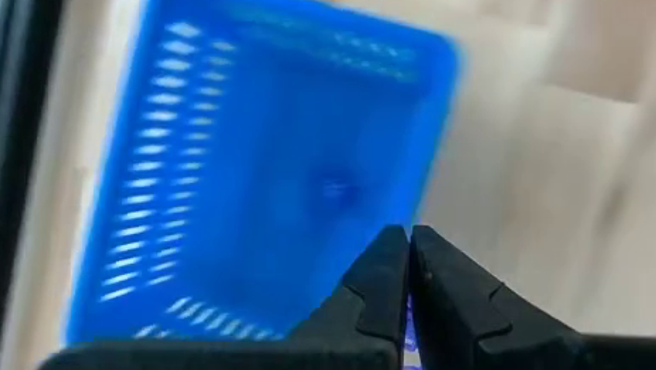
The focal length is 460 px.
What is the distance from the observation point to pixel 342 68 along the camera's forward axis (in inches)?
8.03

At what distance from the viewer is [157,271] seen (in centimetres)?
21.9

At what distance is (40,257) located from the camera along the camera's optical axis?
0.262 metres

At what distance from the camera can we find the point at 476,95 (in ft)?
0.630

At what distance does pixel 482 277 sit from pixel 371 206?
0.436ft

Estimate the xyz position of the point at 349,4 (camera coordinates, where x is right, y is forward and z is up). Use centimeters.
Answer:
(1.0, 20.5, 8.1)

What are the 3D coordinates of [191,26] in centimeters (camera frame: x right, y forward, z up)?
(-5.4, 18.5, 6.3)

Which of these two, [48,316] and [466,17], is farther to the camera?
[48,316]

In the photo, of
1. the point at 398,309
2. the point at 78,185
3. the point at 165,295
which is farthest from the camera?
the point at 78,185

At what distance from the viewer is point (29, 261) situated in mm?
264

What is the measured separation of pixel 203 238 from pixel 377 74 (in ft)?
0.378

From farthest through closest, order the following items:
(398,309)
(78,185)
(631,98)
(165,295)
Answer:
(78,185) → (165,295) → (631,98) → (398,309)

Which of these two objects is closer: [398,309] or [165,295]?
[398,309]

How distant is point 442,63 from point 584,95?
0.262ft

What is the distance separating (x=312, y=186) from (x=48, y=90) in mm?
152

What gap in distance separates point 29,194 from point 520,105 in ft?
0.838

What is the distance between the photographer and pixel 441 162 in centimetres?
19.8

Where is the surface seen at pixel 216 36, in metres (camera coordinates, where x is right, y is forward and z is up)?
(-0.047, 0.199, 0.064)

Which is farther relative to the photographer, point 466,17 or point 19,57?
point 19,57

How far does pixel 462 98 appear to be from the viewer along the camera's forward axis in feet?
0.636

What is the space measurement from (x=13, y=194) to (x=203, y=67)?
0.134 metres

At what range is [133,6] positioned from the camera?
0.235 metres

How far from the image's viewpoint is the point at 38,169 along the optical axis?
0.845 ft
